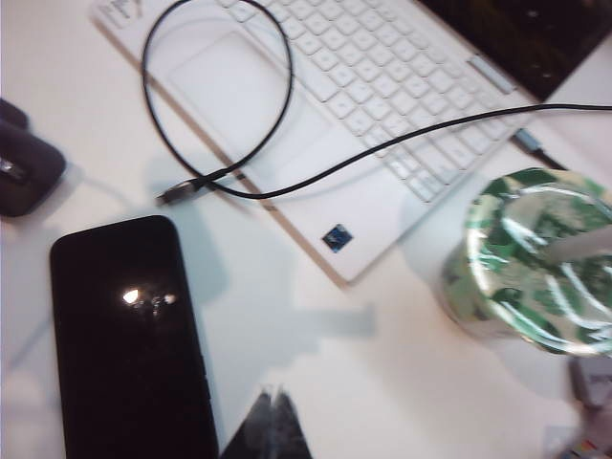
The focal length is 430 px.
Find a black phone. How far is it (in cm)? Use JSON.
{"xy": [135, 387], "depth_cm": 25.4}
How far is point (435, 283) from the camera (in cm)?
29.5
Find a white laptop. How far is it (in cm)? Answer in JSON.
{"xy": [383, 71], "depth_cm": 34.2}
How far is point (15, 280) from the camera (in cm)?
28.2
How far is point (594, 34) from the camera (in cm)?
29.7
